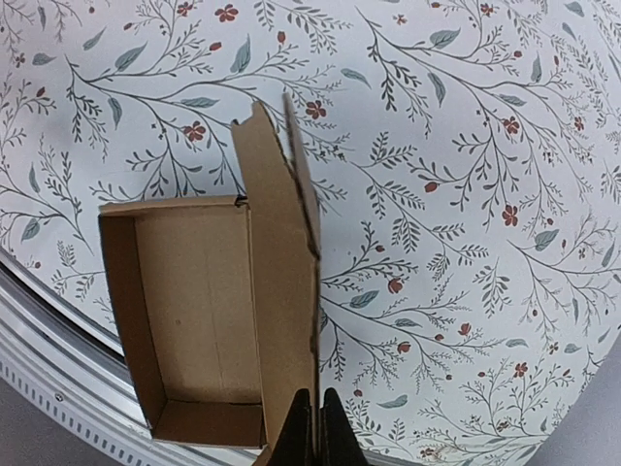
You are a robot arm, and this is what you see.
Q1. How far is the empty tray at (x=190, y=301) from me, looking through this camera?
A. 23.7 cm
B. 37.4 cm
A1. A. 23.7 cm

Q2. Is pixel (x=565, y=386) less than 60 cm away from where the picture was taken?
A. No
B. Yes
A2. B. Yes

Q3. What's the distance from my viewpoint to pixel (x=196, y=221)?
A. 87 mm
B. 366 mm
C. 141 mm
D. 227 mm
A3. D. 227 mm

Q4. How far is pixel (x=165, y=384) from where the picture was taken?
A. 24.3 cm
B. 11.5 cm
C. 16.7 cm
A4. A. 24.3 cm

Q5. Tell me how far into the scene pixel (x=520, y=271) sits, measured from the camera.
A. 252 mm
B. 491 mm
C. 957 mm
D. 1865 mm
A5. A. 252 mm

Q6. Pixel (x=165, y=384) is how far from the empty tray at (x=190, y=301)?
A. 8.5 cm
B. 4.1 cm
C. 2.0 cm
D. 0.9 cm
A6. A. 8.5 cm

